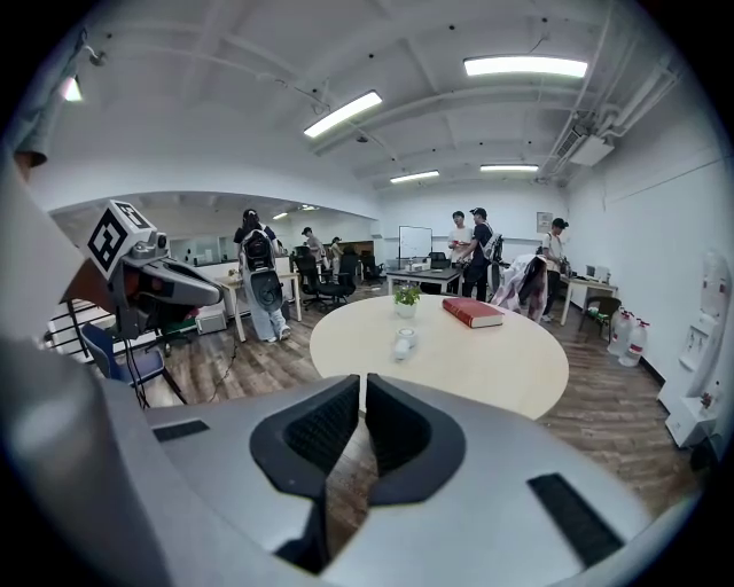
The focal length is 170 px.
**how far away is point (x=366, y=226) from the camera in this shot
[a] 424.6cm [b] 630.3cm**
[b] 630.3cm

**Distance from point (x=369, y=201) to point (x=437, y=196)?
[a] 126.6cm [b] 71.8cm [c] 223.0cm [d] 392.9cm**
[c] 223.0cm

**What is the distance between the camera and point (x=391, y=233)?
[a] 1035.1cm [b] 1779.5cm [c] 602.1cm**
[c] 602.1cm

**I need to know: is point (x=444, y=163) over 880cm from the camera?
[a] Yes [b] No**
[b] No

